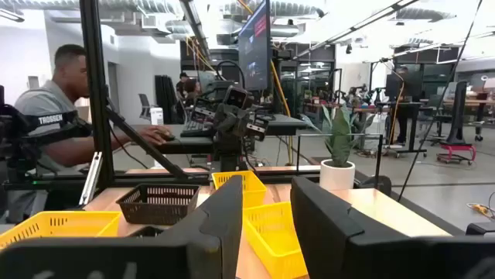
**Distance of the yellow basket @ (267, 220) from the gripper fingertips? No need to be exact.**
405 mm.

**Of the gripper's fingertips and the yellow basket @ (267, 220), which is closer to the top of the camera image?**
The gripper's fingertips.

